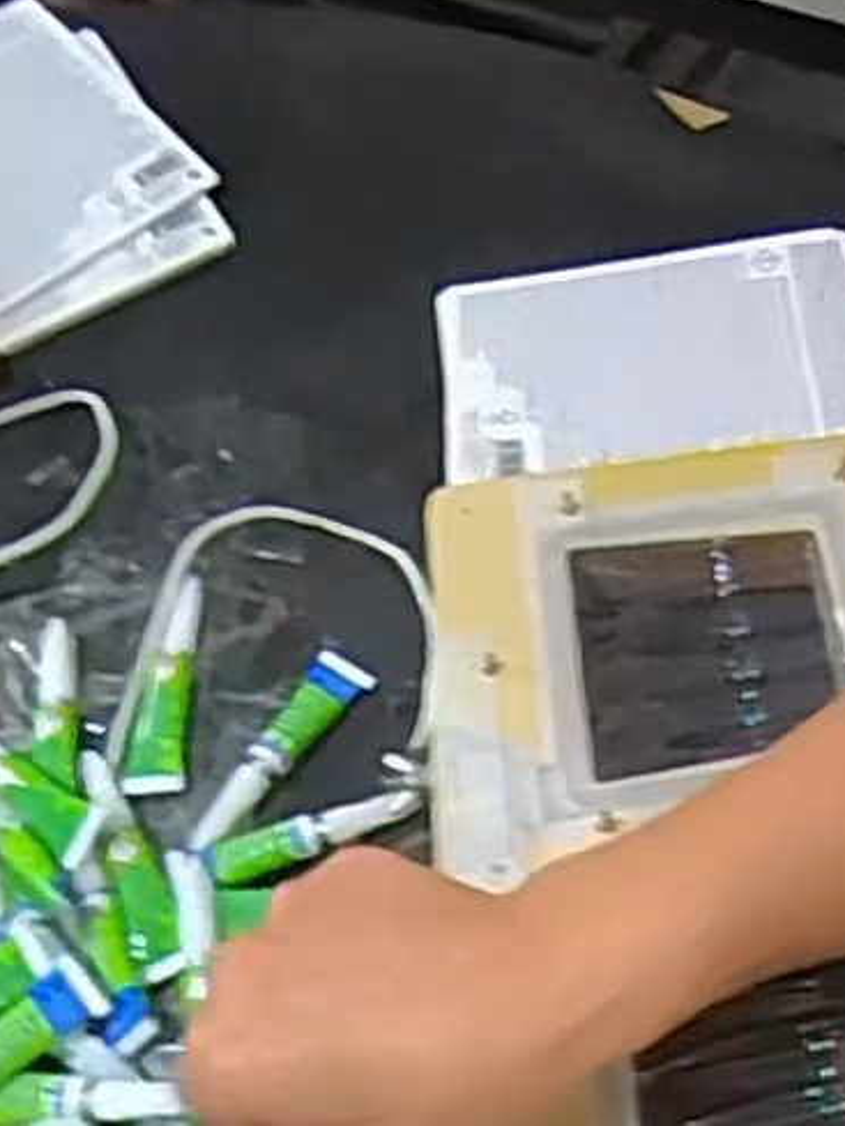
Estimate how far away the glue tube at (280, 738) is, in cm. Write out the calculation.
Endpoints: (363, 668), (185, 850)
Actual size ≈ 8.6 cm
Size in the image = √((363 − 185)² + (850 − 668)²) = 255 px
Focal length ≈ 1510 px
Depth = focal length × actual size / size in the image = 1510 × 8.6 / 255 = 50.9 cm
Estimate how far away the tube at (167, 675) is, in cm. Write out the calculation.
Endpoints: (188, 576), (167, 796)
Actual size ≈ 7.8 cm
Size in the image = √((188 − 167)² + (796 − 576)²) = 221 px
Depth = focal length × actual size / size in the image = 1510 × 7.8 / 221 = 53.3 cm
